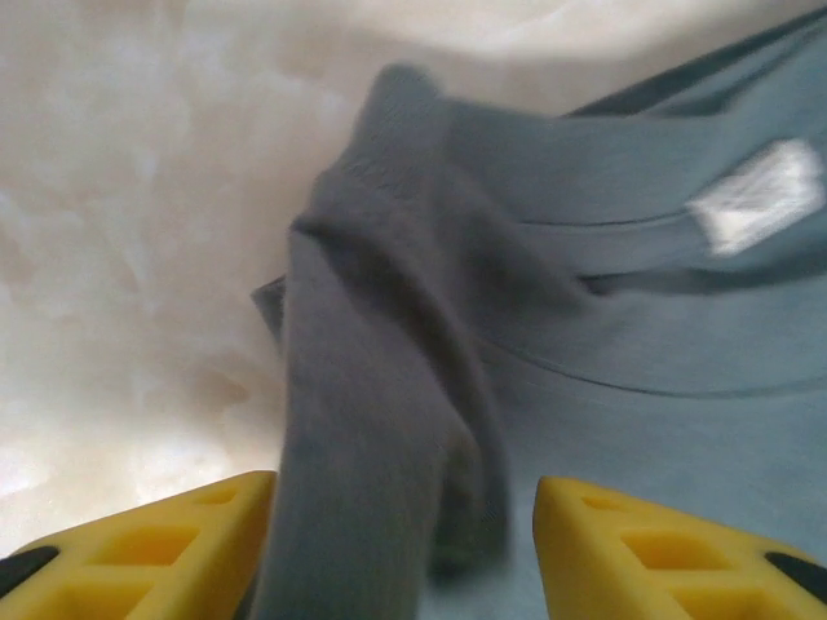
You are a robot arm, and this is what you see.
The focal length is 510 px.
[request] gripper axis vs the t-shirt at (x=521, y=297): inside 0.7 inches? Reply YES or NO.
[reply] NO
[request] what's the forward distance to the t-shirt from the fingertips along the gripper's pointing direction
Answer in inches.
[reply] 1.9 inches
